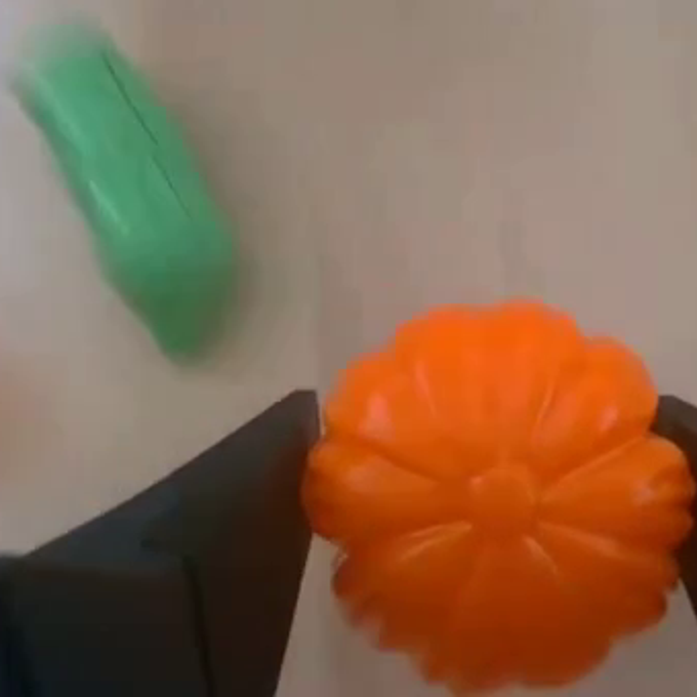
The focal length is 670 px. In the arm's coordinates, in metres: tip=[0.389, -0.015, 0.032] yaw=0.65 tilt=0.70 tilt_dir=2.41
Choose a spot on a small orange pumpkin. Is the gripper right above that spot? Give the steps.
Small orange pumpkin: pixel (495, 486)
Going straight down, the gripper lands at: (489, 433)
Error right in the image ≈ 0.002 m
Error up in the image ≈ -0.011 m
Image right, in the arm's axes = (cos(yaw), sin(yaw)) = (cos(0.65), sin(0.65)) = (0.796, 0.605)
Image up, in the arm's axes = (-sin(yaw), cos(yaw)) = (-0.605, 0.796)
Move = error right · image right + error up · image up = 0.002 · (0.796, 0.605) + (-0.011) · (-0.605, 0.796) = (0.008, -0.008) m
Target = tip + move = (0.389, -0.015) + (0.008, -0.008) = (0.397, -0.023) m
Length of the move = √(0.008² + (-0.008)²) = 0.011 m
Lined up (within 0.02 m)? 0.011 < 0.02, so yes
